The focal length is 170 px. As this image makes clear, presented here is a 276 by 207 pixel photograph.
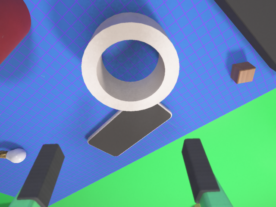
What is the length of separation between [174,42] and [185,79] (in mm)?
60

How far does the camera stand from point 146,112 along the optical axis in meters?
0.278

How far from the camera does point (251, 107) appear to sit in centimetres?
116.9

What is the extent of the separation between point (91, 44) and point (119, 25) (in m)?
0.034

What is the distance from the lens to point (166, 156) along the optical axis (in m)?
1.463

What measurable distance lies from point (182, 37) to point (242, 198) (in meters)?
2.519

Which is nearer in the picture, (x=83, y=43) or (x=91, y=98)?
(x=83, y=43)

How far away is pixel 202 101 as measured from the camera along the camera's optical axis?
281mm

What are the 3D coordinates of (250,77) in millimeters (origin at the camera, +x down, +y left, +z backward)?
(-35, -153, -233)

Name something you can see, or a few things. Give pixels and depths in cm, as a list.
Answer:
- cube (243, 72): 22.8 cm
- phone (128, 129): 30.1 cm
- bulb (13, 155): 30.9 cm

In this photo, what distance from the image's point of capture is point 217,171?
166.2 cm

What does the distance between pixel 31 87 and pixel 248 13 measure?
283 mm

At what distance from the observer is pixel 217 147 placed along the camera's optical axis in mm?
1422

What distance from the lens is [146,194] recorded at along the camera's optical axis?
1.887 metres

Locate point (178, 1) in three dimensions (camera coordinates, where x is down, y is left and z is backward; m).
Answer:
(-0.114, -0.045, -0.192)

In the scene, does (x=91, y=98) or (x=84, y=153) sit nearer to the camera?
(x=91, y=98)

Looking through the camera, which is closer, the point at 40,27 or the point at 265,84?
the point at 40,27

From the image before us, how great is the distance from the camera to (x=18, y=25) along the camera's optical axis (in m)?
0.166
